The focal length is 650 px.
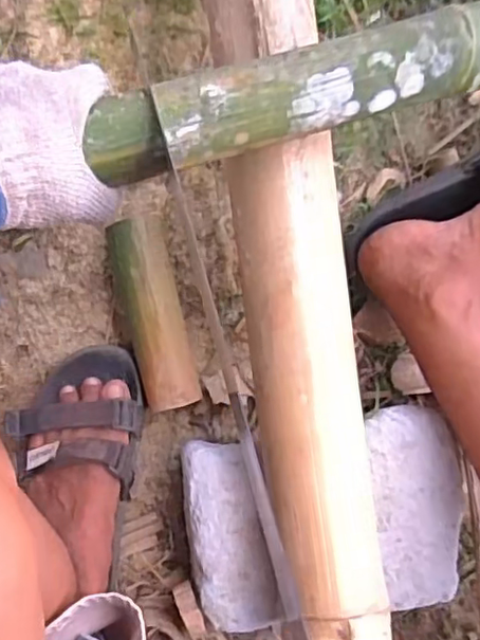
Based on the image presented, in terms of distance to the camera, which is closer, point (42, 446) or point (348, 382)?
point (348, 382)

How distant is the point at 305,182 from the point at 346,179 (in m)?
0.184

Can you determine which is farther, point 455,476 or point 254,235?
point 455,476

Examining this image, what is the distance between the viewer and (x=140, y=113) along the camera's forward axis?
18.33 inches

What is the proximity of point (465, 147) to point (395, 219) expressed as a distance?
0.141 m

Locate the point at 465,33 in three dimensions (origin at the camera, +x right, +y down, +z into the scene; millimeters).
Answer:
(155, -194, 503)

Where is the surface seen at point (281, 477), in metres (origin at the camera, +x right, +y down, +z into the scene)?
(0.033, 0.129, 0.519)

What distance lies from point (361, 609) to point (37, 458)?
315 millimetres

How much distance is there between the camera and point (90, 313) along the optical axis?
0.655 metres

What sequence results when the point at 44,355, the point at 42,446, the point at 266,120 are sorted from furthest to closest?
1. the point at 44,355
2. the point at 42,446
3. the point at 266,120

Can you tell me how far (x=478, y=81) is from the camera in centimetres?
52.2

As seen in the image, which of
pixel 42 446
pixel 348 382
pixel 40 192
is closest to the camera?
pixel 40 192

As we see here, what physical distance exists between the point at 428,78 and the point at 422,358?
0.770ft

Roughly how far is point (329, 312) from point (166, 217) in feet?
0.684

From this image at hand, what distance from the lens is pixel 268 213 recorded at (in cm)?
53.8

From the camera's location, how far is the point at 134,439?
2.044 feet

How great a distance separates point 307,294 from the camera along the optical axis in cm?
52.9

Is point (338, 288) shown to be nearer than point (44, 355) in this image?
Yes

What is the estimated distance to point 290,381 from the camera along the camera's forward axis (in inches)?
20.68

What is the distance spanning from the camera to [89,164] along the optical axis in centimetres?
46.0

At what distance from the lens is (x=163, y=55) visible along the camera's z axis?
2.265 ft

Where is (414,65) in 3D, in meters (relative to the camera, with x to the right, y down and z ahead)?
(0.120, -0.173, 0.498)

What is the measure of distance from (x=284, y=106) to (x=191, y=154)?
0.235 feet
